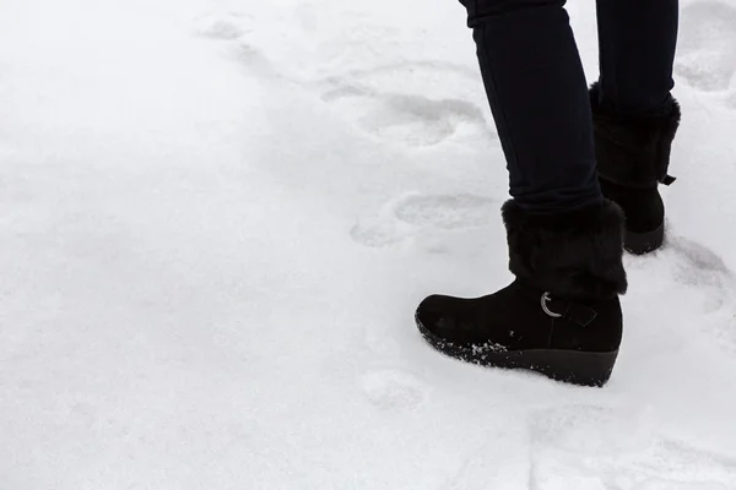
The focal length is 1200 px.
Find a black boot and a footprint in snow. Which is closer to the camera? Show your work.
Black boot: at (544, 299), depth ≈ 156.9 cm
Footprint in snow: at (411, 102), depth ≈ 216.6 cm
Comparison: 156.9 < 216.6
Closer to the camera: black boot
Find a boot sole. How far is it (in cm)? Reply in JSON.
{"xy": [536, 360], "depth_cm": 159.8}
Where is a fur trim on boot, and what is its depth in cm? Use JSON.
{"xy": [568, 250], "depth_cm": 150.3}
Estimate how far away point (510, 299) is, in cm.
159.7
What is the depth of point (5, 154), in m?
1.972
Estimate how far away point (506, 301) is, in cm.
160.1
